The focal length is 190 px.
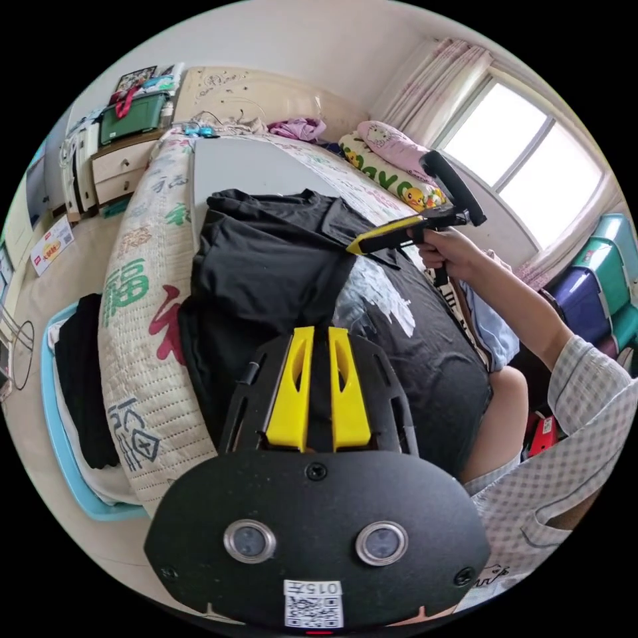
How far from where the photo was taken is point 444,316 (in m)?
0.417

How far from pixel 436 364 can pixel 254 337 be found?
0.319m

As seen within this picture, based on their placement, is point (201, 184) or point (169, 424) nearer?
point (169, 424)

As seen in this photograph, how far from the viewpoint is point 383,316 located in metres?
0.316

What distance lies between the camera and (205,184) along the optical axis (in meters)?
0.348

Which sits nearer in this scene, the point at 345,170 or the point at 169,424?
the point at 169,424

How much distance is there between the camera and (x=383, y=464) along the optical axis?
46mm

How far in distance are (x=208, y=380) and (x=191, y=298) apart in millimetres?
111

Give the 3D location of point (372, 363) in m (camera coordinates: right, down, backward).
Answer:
(0.026, 0.020, -0.091)

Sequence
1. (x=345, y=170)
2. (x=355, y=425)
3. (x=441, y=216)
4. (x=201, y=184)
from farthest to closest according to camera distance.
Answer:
1. (x=345, y=170)
2. (x=201, y=184)
3. (x=441, y=216)
4. (x=355, y=425)

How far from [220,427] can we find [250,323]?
126 mm

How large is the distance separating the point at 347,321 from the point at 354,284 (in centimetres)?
9.1

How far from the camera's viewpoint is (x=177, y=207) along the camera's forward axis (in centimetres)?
29.8

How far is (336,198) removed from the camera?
50.9 cm

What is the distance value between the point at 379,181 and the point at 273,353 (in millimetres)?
1604

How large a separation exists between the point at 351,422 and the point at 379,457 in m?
0.019

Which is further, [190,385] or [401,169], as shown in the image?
[401,169]

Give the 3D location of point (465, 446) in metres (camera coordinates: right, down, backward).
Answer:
(0.263, 0.224, -0.233)

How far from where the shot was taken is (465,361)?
357mm

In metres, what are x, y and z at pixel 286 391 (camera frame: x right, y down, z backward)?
(-0.015, 0.029, -0.077)

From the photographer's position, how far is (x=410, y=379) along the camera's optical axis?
0.877 ft

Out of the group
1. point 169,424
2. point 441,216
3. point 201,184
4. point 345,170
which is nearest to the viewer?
point 169,424

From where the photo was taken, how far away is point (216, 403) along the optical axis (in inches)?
6.59
